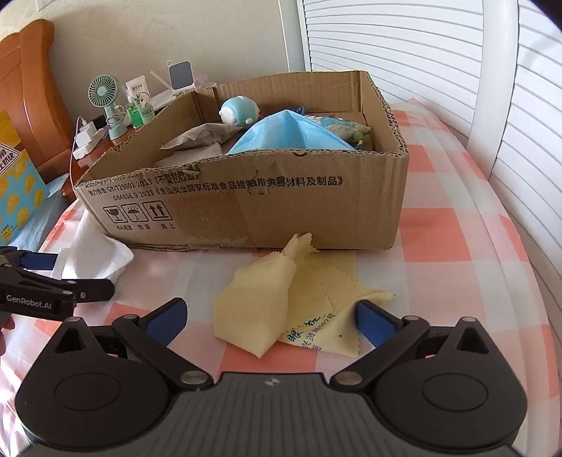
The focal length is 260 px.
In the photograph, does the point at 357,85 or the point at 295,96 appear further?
the point at 295,96

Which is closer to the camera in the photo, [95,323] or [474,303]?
[474,303]

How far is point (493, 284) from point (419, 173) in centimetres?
13.3

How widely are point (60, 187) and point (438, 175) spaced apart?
0.870m

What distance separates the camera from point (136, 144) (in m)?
0.243

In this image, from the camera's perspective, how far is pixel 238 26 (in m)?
0.663

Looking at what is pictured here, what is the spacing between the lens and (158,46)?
640 mm

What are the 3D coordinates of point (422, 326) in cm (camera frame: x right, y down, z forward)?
(5.7, 3.3, 8.5)

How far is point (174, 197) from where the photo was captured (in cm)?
16.1

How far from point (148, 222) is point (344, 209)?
0.143 meters

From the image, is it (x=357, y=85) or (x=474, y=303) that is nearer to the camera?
(x=474, y=303)

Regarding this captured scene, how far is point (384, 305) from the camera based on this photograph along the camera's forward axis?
0.147m

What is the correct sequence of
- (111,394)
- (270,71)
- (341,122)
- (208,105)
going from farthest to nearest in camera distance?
(270,71) → (208,105) → (341,122) → (111,394)

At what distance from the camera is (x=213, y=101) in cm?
33.7

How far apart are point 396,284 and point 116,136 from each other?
809 millimetres

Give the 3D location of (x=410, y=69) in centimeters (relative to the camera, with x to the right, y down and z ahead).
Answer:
(24.3, -30.6, 34.7)

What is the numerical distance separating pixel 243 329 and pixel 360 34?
622mm

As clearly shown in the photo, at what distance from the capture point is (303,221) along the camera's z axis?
0.158 meters

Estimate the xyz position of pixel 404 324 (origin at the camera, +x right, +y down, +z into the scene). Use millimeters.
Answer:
(53, 34, 95)

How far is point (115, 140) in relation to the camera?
626 millimetres

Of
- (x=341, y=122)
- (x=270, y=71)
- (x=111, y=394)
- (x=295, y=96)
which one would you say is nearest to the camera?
(x=111, y=394)

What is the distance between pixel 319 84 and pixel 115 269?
0.319 meters

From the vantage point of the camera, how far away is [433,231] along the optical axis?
0.176m
